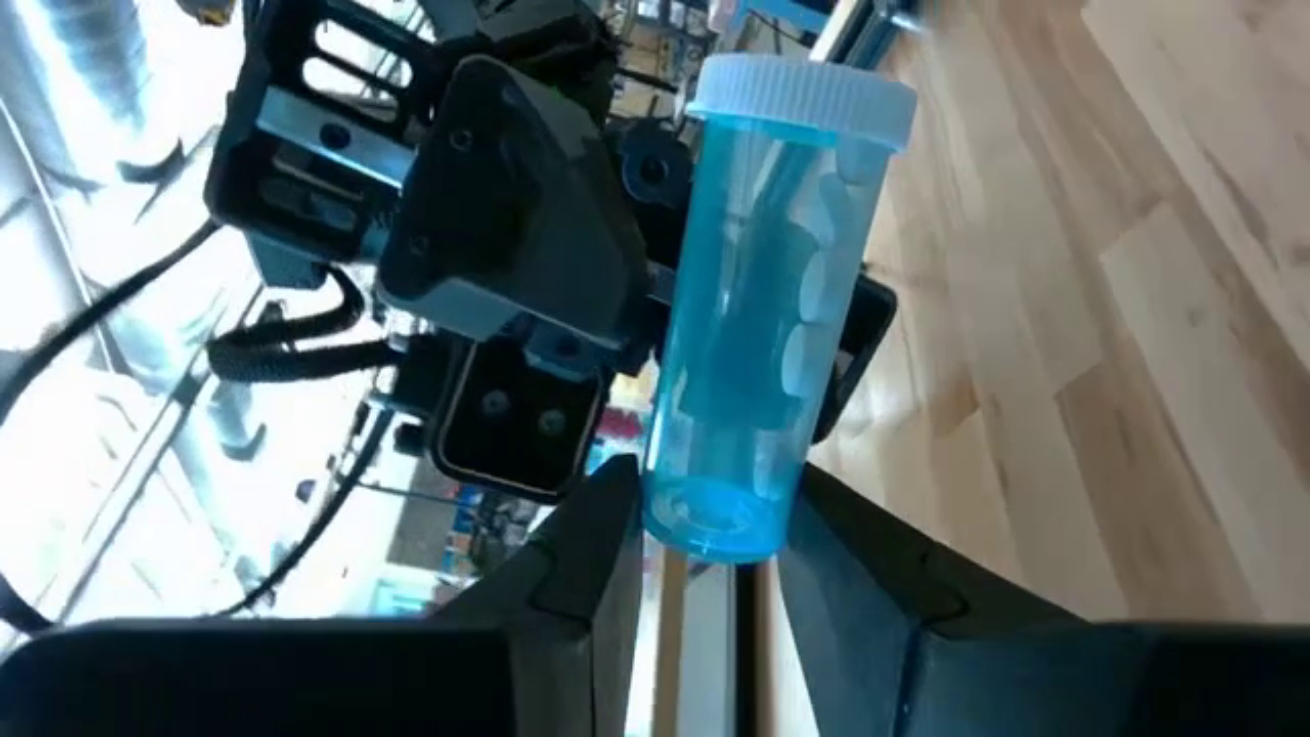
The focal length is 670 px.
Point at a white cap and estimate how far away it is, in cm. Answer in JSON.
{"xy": [803, 93], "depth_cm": 7.5}
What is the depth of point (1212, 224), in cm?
24.8
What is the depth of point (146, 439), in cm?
378.0
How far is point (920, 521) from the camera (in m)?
0.373
